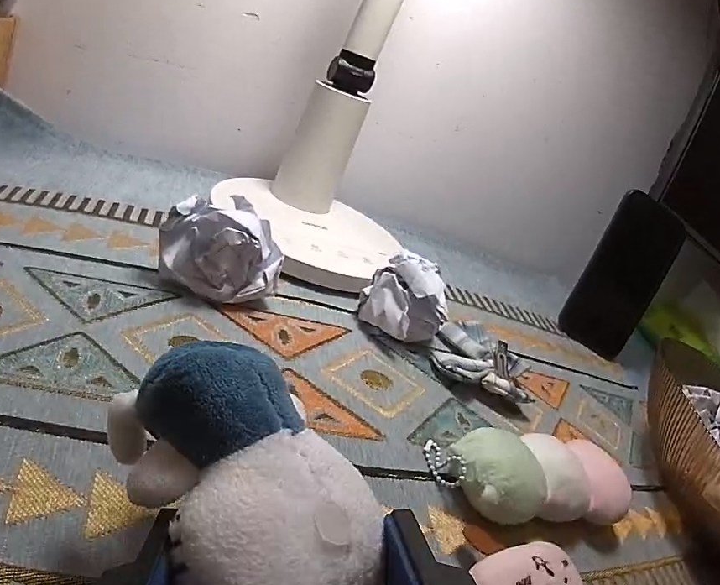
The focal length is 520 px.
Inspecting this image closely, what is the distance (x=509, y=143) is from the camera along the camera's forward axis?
0.49m

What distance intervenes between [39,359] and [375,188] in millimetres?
354

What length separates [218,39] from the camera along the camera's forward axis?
37.5 centimetres

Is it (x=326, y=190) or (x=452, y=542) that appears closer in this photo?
(x=452, y=542)

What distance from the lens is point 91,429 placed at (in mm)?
158

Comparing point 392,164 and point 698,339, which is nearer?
point 392,164

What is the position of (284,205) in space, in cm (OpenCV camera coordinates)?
(-5.5, -6.6, 38.3)

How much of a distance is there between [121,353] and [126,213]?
0.482ft

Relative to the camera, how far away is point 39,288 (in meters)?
0.21

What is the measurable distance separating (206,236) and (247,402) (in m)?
0.16

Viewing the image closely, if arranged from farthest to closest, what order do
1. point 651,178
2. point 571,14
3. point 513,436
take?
point 651,178
point 571,14
point 513,436

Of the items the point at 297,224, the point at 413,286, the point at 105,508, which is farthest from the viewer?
the point at 297,224

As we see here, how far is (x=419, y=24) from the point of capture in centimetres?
40.9

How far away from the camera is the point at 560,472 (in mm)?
212

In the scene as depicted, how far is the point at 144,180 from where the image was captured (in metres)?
0.37

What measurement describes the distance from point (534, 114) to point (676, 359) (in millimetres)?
263

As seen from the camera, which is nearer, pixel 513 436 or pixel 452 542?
pixel 452 542

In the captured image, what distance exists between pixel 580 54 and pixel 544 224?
0.633 feet

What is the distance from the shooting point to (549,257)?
567 mm

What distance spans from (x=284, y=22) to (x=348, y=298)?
0.24 meters

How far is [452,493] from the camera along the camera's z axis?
211 mm

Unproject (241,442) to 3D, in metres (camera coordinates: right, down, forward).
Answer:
(-0.024, 0.030, 0.099)

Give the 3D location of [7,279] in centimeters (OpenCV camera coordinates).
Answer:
(-16.6, -1.3, 20.6)
